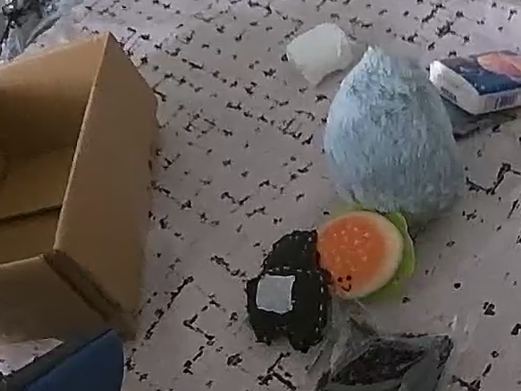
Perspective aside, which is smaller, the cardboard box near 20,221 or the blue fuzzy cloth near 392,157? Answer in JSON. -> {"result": "blue fuzzy cloth"}
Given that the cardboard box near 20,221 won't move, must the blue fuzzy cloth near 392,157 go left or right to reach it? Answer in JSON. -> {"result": "left"}
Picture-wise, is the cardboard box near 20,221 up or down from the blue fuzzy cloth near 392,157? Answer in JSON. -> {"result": "down"}
